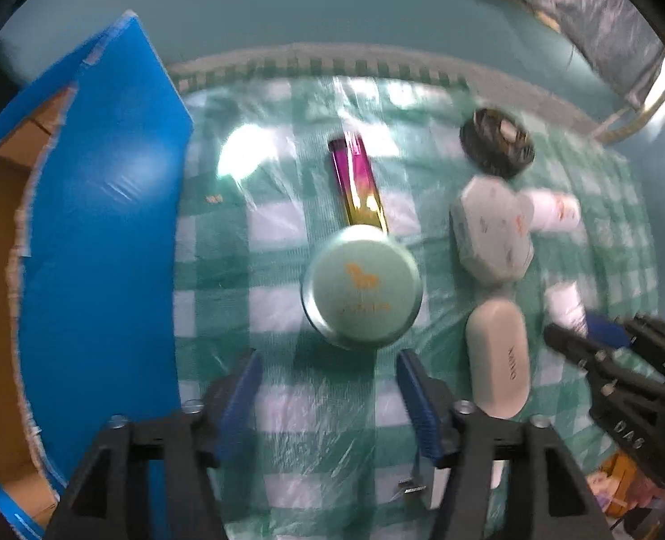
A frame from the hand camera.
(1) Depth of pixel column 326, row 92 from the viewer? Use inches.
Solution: 6.8
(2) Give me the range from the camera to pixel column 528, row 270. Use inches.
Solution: 6.2
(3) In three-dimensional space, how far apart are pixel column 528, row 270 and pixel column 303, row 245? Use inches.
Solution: 6.1
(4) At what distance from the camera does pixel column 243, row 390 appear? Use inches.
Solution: 3.5
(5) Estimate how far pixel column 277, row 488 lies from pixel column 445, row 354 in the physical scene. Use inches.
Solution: 5.0
